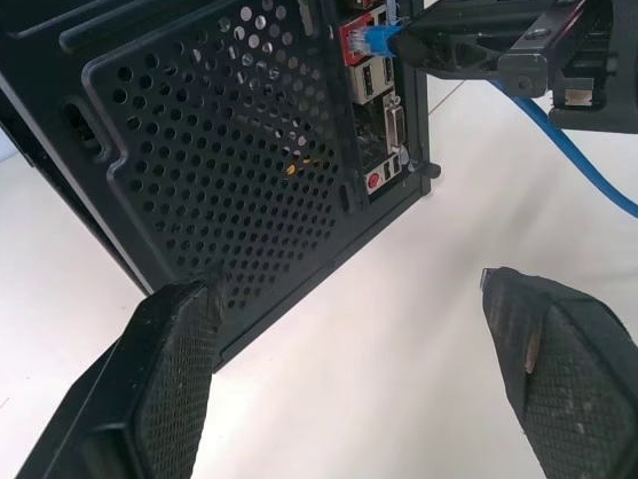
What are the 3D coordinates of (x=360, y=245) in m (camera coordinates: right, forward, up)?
(0.026, 0.291, -0.004)

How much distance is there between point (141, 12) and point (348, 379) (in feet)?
0.615

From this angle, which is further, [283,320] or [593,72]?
[283,320]

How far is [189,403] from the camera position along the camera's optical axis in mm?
78

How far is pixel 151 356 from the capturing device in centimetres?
6.6

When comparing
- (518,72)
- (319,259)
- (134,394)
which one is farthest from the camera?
(319,259)

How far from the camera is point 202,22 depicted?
15.8 centimetres

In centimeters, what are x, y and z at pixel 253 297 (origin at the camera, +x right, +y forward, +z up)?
(-3.5, 23.9, -3.1)

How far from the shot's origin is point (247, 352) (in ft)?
0.863

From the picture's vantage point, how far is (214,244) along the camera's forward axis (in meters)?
0.207

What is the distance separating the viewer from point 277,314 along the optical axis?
0.261m

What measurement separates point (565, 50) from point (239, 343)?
20.1 centimetres

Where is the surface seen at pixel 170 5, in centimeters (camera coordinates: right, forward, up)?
(-4.9, 14.8, 7.7)

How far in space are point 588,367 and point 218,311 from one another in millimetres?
71

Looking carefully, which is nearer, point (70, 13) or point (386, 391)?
point (70, 13)

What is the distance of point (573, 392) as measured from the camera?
6.7cm

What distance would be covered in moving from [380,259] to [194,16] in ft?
0.598

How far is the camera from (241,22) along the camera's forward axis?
16.8cm

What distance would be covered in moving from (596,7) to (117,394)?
0.521 feet

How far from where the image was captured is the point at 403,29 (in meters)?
0.184

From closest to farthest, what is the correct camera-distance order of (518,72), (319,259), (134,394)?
(134,394) → (518,72) → (319,259)

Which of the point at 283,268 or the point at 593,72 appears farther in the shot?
the point at 283,268

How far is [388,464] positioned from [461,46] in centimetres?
17.5
